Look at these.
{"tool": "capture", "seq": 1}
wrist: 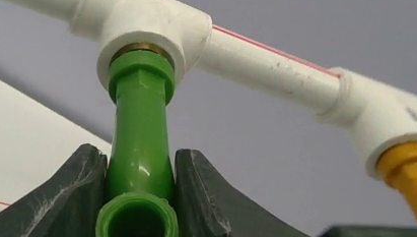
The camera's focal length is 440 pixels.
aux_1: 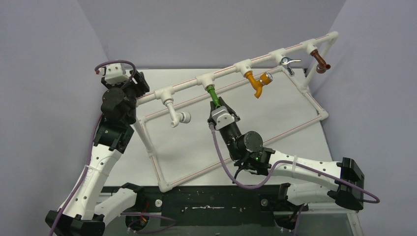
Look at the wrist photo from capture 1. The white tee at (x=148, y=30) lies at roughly 0.174 m from the camera.
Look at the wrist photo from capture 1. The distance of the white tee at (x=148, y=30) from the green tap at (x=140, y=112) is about 0.042 m.
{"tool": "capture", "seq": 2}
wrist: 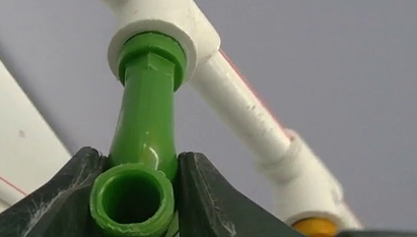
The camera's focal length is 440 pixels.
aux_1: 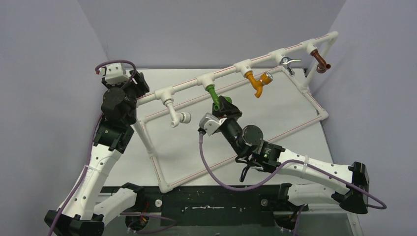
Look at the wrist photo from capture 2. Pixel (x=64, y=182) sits 0.105 m from the camera.
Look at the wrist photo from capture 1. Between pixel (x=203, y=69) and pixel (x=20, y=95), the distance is 0.603 m.
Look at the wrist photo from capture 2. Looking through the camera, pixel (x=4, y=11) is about 0.680 m away.
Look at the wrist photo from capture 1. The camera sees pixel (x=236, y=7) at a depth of 0.630 m.
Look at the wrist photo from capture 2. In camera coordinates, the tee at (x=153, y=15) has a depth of 0.172 m.
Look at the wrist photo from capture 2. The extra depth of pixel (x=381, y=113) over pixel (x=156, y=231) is 0.548 m.
